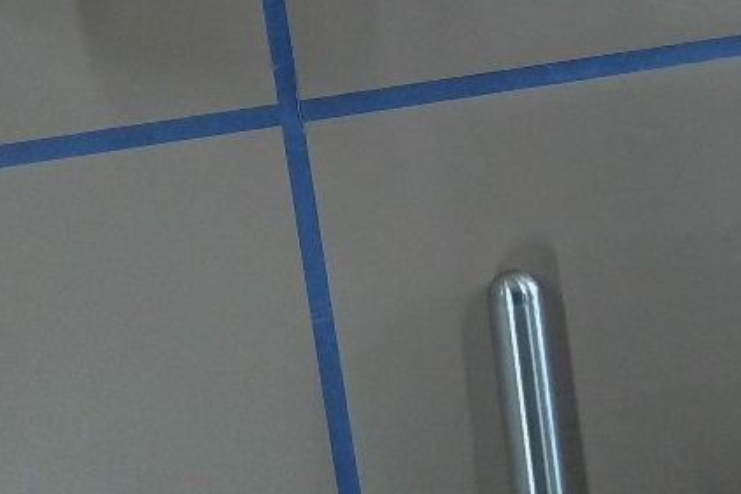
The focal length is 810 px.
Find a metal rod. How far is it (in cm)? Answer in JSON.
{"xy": [515, 291], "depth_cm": 35.3}
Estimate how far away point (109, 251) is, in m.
0.35
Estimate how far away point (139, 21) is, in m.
0.35
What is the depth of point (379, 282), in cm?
36.3
